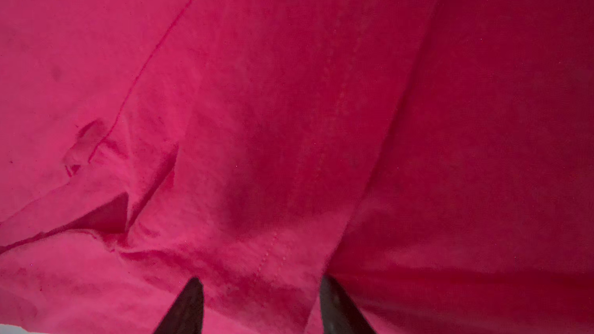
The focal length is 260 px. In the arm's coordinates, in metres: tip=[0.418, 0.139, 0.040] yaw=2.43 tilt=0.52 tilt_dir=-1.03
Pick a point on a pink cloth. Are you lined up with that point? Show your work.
Pink cloth: pixel (258, 99)
Where the gripper would land: (275, 266)
Offset right in the image ~ -0.007 m
Offset up in the image ~ 0.062 m
Image right, in the arm's axes = (cos(yaw), sin(yaw)) = (cos(2.43), sin(2.43)) = (-0.757, 0.653)
Image up, in the arm's axes = (-sin(yaw), cos(yaw)) = (-0.653, -0.757)
Move = offset right * image right + offset up * image up = -0.007 * (-0.757, 0.653) + 0.062 * (-0.653, -0.757) = (-0.035, -0.052) m
Goal = tip + move = (0.418, 0.139) + (-0.035, -0.052) = (0.383, 0.087) m
Length of the move = sqrt((-0.035)**2 + (-0.052)**2) = 0.063 m
Lined up (within 0.02 m)? 0.063 >= 0.02, so no
